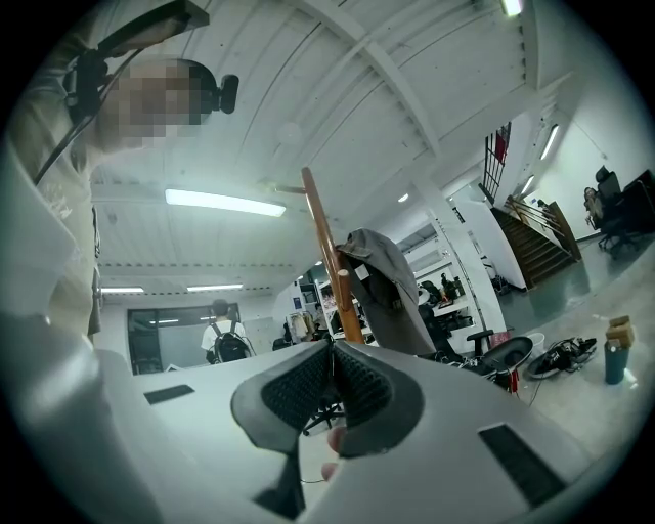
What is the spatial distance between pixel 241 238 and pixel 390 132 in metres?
2.69

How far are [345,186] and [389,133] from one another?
912mm

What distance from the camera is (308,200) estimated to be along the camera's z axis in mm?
394

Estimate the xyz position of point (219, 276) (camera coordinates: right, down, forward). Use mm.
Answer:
(-2784, 301, 3387)

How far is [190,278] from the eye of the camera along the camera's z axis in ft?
9.80

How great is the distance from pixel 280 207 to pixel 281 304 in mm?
4302

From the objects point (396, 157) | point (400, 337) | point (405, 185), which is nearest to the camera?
point (400, 337)

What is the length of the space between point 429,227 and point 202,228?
3.05m

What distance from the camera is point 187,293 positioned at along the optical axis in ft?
12.27

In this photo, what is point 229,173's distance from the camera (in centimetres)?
133.5

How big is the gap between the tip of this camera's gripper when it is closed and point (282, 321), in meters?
5.40

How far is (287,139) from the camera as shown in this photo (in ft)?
3.30

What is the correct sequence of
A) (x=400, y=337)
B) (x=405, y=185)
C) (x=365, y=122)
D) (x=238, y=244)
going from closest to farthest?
(x=400, y=337)
(x=365, y=122)
(x=405, y=185)
(x=238, y=244)

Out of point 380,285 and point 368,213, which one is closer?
point 380,285

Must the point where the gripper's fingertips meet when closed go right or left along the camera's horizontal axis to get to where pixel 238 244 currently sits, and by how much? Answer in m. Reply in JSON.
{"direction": "left", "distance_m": 1.651}

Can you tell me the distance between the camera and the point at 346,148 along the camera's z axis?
1515 millimetres

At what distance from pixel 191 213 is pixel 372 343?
294.9 cm

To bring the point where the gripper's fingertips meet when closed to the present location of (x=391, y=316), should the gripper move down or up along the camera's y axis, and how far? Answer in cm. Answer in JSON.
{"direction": "down", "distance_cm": 6.1}

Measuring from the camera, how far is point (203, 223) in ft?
5.93

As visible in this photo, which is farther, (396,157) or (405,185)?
(405,185)

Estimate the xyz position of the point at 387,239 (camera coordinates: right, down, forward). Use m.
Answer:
(0.123, -0.054, 0.321)

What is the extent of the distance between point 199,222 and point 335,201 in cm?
205.0

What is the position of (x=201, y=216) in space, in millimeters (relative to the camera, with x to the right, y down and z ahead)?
(-1753, -656, 1683)

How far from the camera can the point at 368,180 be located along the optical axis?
207.6 centimetres

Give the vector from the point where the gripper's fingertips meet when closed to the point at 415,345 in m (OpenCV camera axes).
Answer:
(0.172, 0.105, 0.155)

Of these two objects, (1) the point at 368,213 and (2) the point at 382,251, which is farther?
(1) the point at 368,213

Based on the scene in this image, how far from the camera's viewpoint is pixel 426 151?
1.70 meters
